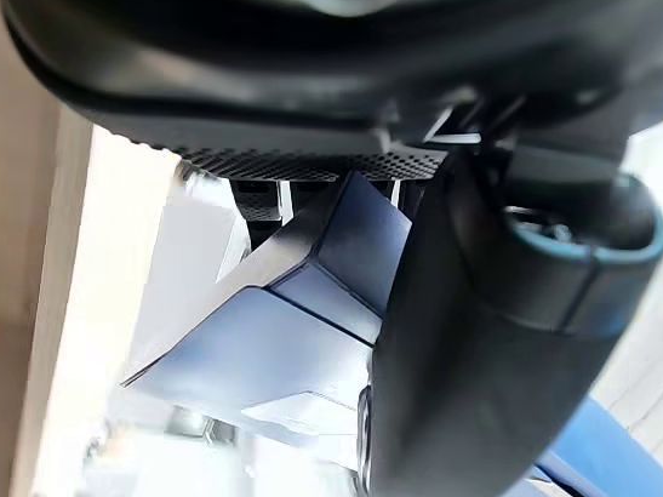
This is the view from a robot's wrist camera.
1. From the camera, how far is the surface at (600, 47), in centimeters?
4.4 centimeters
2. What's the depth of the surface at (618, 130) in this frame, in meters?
0.050 meters
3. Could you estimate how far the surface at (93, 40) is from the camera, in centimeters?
4.7 centimeters
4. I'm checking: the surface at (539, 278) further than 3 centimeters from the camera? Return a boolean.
True
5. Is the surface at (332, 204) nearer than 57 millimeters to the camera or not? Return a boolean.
False
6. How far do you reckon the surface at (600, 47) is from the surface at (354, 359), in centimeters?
7.5 centimeters
